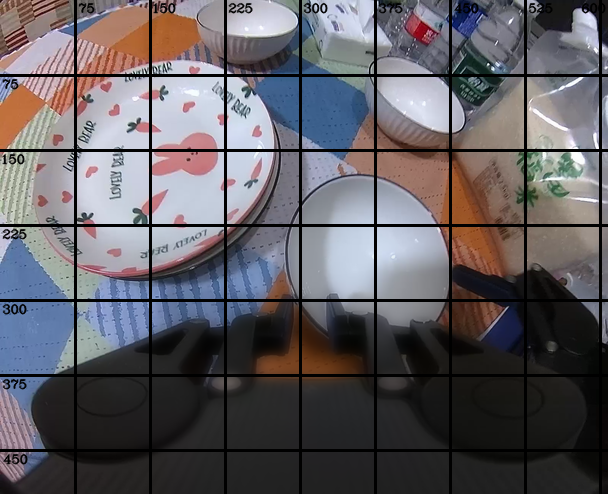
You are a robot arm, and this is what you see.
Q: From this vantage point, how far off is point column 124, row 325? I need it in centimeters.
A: 17.2 cm.
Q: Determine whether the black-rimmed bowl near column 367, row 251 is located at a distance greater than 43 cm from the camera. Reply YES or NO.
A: NO.
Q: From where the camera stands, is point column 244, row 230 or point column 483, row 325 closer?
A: Point column 244, row 230.
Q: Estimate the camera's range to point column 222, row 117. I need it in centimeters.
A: 22.4 cm.
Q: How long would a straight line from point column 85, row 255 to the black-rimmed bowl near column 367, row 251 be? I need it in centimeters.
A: 20.2 cm.
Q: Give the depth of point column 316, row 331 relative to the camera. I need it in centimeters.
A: 20.7 cm.
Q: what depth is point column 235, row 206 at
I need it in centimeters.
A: 18.5 cm.
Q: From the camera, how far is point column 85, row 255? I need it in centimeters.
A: 14.3 cm.
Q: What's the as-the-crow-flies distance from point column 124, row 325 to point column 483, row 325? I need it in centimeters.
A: 33.0 cm.
